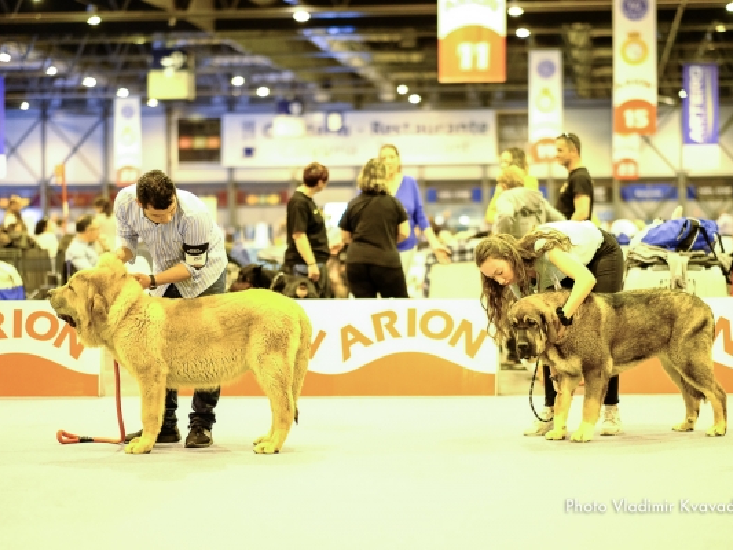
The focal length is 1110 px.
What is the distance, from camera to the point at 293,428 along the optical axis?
6437 mm

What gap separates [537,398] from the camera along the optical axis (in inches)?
311

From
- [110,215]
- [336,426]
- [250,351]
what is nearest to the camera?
[250,351]

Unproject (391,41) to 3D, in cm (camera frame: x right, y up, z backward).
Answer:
(58, 544, -2599)

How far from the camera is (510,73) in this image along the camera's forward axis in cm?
2996

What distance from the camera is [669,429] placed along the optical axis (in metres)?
6.20

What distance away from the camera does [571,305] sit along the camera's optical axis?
550 centimetres

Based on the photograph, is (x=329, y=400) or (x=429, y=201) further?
(x=429, y=201)

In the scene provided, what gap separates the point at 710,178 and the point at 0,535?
30.3 meters

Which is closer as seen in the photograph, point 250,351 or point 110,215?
point 250,351

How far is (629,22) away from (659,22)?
160 inches

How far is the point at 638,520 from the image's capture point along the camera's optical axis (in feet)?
12.7

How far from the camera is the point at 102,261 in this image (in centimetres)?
552

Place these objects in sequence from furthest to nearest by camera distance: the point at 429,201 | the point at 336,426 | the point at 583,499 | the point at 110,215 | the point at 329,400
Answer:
the point at 429,201
the point at 110,215
the point at 329,400
the point at 336,426
the point at 583,499

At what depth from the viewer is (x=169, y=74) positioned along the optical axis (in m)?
21.7

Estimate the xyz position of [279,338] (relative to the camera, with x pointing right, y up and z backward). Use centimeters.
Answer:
(-42, -31, -541)

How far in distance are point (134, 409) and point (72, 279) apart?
2215mm

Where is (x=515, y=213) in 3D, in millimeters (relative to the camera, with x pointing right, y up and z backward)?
(1043, 430, -7826)

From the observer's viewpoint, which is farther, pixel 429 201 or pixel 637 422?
pixel 429 201

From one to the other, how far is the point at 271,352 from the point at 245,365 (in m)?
0.17

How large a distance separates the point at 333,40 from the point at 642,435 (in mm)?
20482

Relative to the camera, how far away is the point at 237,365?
546cm

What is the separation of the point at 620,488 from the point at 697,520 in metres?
0.63
